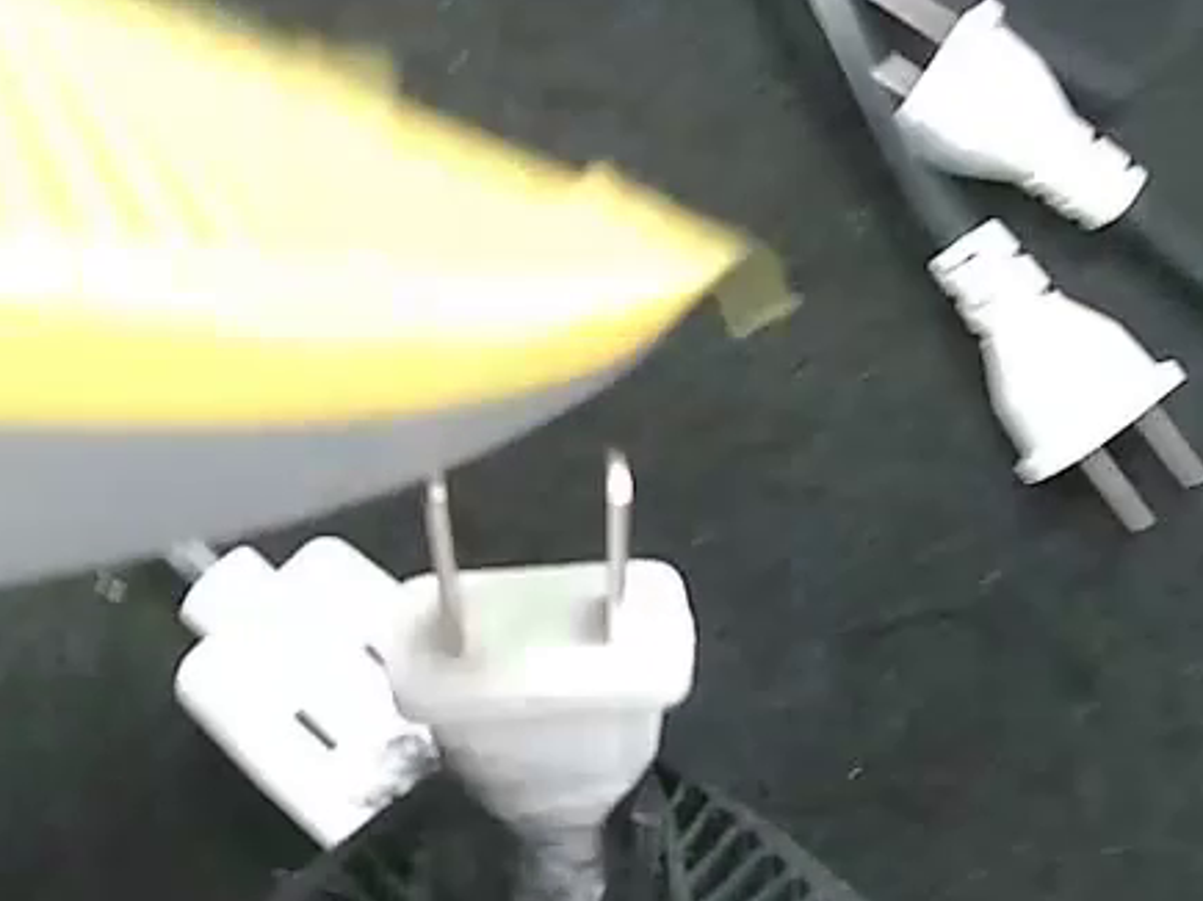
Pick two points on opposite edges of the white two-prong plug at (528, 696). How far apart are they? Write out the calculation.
Actual size ≈ 2.5 cm
Edge pixels: (439, 740), (692, 616)
Size in the image = sqrt((692 - 439)^2 + (740 - 616)^2) = 282 px
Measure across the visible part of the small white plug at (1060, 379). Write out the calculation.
Actual size ≈ 2.2 cm
Edge pixels: (1012, 440), (1109, 319)
Size in the image = sqrt((1109 - 1012)^2 + (440 - 319)^2) = 155 px
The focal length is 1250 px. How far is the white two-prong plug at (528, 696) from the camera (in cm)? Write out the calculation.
Depth = focal length * actual size / size in the image = 1250 * 2.5 / 282 = 11.1 cm
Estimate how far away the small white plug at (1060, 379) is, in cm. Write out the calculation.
Depth = focal length * actual size / size in the image = 1250 * 2.2 / 155 = 17.7 cm
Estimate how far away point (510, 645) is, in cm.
11.0
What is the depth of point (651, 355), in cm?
18.8
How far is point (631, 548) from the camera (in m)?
0.183
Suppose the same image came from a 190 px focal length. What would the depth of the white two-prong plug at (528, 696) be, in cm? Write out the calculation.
Depth = focal length * actual size / size in the image = 190 * 2.5 / 282 = 1.7 cm
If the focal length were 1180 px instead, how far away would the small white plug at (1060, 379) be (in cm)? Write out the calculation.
Depth = focal length * actual size / size in the image = 1180 * 2.2 / 155 = 16.7 cm
